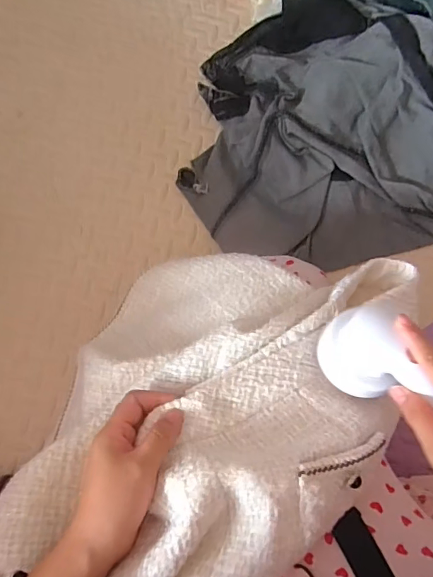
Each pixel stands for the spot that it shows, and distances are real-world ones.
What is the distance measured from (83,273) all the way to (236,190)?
0.237 metres

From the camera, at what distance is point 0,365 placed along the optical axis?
633 mm

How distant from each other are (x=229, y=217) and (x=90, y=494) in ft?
1.336

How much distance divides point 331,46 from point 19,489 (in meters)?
0.664

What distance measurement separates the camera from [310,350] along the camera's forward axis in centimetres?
41.7

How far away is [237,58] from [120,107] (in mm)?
186

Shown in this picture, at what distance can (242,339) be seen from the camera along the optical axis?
40.6 centimetres

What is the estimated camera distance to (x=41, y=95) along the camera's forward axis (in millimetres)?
740

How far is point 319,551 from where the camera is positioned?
1.281 feet

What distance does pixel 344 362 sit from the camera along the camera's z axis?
1.286 feet

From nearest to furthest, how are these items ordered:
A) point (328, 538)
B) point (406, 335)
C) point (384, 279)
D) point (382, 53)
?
point (406, 335) → point (328, 538) → point (384, 279) → point (382, 53)

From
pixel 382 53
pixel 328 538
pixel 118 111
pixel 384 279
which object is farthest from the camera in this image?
pixel 118 111

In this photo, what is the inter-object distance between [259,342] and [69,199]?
404 millimetres

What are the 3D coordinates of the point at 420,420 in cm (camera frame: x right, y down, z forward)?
(14.8, 9.6, 32.8)

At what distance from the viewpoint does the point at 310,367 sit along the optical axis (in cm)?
41.1

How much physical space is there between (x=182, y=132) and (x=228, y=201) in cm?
13.7

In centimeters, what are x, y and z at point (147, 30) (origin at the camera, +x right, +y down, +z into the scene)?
(-10.2, -39.0, 76.2)

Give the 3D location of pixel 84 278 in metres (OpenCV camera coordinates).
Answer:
(-0.176, -0.011, 0.658)

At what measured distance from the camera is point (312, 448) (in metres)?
0.361

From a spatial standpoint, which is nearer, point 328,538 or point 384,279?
point 328,538

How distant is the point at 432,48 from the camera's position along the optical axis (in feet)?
1.964

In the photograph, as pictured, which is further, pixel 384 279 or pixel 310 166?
pixel 310 166

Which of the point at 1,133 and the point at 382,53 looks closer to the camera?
the point at 382,53
